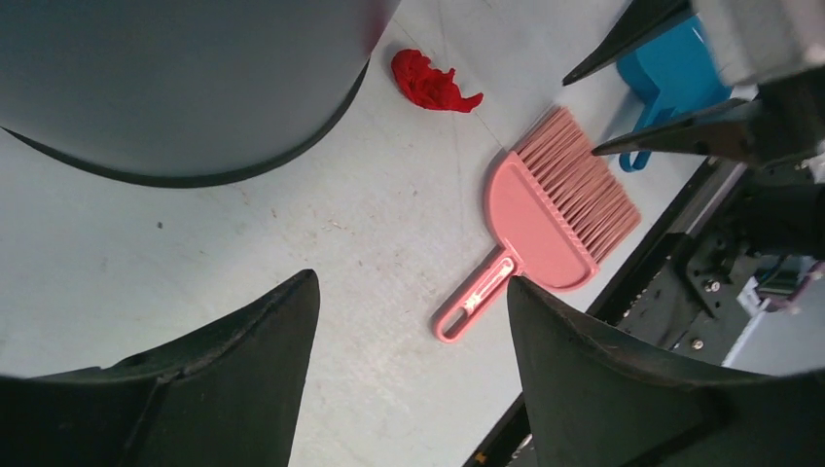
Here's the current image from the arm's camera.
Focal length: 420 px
**Question:** Let me check the distance from the handle @ (x=471, y=301) to the pink hand brush @ (x=559, y=209). Report lengths in millimetres. Roughly is fine.
**Answer:** Close to 101 millimetres.

**Question:** Give me the longest visible dimension of the handle @ (x=471, y=301). Report lengths in millimetres. Roughly is fine.
**Answer:** 81 millimetres, roughly.

**Question:** What's the depth of the pink hand brush @ (x=559, y=209) in this frame (millimetres)? Roughly is fine.
**Answer:** Depth: 325 millimetres.

**Question:** Please work out how wide the handle @ (x=471, y=301) is. Report lengths in millimetres. Roughly is fine.
**Answer:** Around 25 millimetres across.

